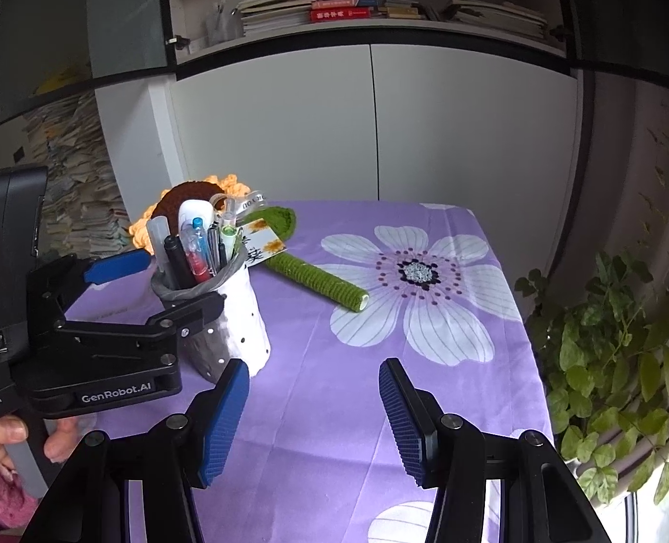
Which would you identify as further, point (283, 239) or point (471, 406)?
point (283, 239)

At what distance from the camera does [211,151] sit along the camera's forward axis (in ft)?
2.28

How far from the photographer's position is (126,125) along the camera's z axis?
0.60 m

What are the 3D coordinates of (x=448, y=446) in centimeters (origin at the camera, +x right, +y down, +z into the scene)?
(3.2, 4.7, 6.7)

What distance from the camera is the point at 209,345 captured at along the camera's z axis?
0.19 metres

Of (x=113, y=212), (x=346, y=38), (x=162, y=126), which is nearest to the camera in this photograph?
(x=346, y=38)

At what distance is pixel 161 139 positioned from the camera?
630 millimetres

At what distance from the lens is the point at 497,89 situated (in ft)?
1.64

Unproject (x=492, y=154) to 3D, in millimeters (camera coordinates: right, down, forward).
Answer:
(376, -280, 593)

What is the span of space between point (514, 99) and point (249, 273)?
671 millimetres

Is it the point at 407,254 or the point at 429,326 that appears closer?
the point at 429,326

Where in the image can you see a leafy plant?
(616, 343)

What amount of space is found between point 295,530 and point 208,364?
0.453 feet

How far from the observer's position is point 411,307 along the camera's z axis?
284 millimetres

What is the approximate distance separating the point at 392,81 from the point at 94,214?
46.91 inches

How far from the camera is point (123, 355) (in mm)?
101

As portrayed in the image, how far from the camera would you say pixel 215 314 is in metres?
0.17

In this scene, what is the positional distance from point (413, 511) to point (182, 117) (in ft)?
2.90
